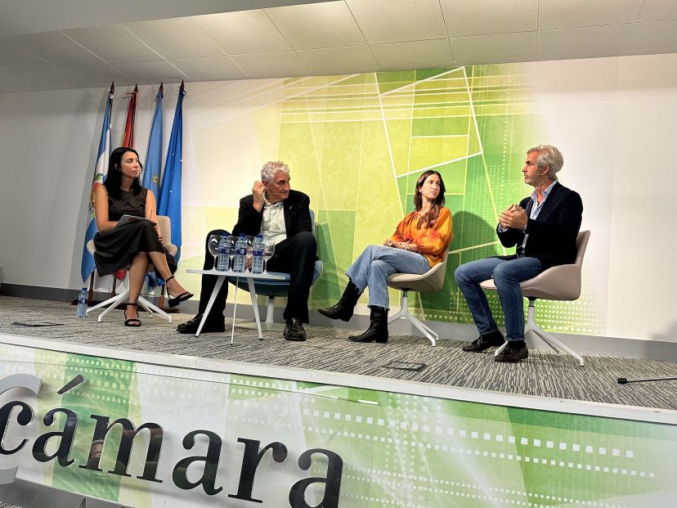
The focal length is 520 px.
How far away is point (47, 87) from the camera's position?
5.86 meters

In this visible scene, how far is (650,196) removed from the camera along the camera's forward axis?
4.01 m

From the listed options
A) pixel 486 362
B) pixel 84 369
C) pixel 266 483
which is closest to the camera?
pixel 266 483

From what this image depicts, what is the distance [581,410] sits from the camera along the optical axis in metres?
1.70

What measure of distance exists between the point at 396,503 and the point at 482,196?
3128mm

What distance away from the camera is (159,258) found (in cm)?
368

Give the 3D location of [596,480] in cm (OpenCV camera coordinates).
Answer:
(80, 71, 162)

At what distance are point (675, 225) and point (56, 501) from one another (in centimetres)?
429

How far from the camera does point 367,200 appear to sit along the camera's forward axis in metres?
4.70

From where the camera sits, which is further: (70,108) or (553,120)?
(70,108)

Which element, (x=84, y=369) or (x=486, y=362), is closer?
(x=84, y=369)

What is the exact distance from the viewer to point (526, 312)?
4.16 metres

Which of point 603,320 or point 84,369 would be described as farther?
point 603,320

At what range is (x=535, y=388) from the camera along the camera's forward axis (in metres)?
2.03

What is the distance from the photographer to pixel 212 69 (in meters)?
5.01

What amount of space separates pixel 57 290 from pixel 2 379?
3821mm

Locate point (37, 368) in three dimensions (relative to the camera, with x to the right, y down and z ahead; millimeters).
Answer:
(-1298, 493, 2280)

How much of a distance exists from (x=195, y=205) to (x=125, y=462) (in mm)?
3547

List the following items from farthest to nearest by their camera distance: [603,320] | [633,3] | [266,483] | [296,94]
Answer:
[296,94], [603,320], [633,3], [266,483]

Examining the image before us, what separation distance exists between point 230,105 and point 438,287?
9.42 feet

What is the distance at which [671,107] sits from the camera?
4.01m

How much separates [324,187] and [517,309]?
240 centimetres

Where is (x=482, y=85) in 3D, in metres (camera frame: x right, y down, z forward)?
(1.24, -1.44, 4.47)
